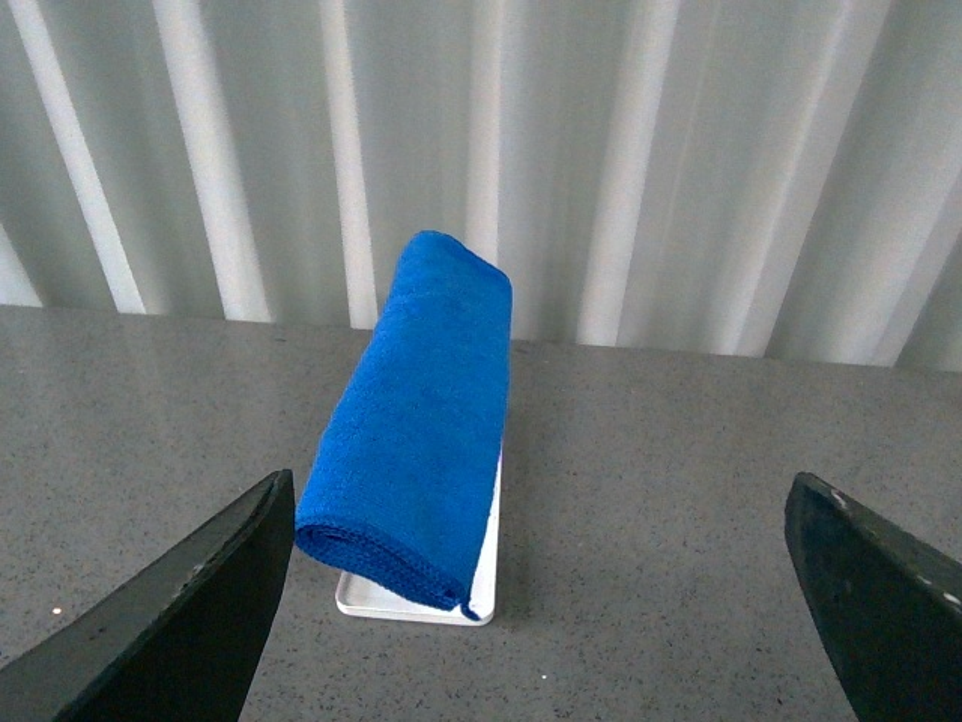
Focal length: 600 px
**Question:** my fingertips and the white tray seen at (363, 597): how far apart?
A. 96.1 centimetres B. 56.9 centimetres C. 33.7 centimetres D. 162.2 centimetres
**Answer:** C

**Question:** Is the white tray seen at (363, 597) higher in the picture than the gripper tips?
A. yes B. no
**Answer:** B

